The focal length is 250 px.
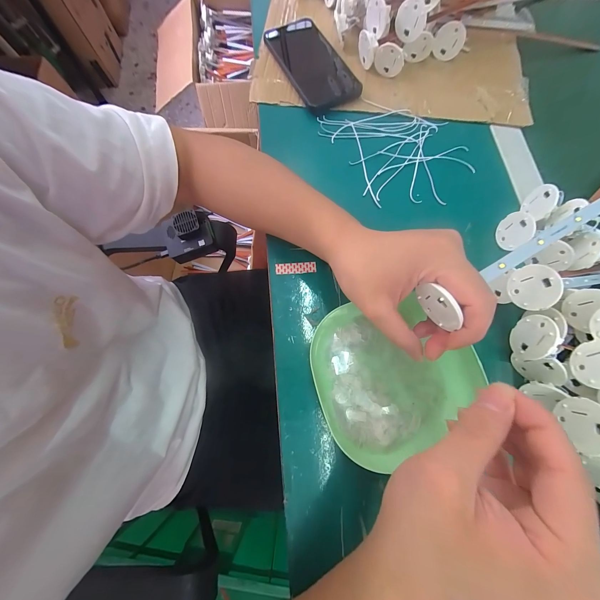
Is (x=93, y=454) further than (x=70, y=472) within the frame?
Yes

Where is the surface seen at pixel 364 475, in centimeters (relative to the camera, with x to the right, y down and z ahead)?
(5.7, 15.5, 22.5)

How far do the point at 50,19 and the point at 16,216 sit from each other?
6.028 ft

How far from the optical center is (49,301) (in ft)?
0.732

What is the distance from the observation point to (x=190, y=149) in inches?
10.33

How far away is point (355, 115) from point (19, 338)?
0.420 m

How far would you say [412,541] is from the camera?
0.125 m

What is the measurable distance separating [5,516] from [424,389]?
0.335 metres

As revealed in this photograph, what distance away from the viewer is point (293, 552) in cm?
20.6

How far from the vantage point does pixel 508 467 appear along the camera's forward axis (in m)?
0.153

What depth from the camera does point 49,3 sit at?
116.6 centimetres

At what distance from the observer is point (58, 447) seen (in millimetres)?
222

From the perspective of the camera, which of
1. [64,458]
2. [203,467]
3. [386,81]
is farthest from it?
[203,467]

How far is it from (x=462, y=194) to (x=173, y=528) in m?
0.958

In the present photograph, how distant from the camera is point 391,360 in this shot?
24.7cm

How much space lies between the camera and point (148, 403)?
0.335 metres

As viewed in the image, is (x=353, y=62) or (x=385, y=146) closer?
(x=385, y=146)

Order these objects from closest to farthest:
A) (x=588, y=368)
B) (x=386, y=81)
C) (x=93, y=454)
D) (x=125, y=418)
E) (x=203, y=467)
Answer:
1. (x=588, y=368)
2. (x=93, y=454)
3. (x=125, y=418)
4. (x=386, y=81)
5. (x=203, y=467)

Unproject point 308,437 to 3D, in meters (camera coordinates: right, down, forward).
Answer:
(0.007, 0.125, 0.233)

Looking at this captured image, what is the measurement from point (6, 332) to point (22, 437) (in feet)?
0.255

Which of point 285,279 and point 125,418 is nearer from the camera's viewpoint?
point 285,279

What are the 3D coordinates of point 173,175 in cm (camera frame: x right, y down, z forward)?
(-12.9, -12.7, 26.0)

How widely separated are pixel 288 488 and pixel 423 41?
0.547 meters
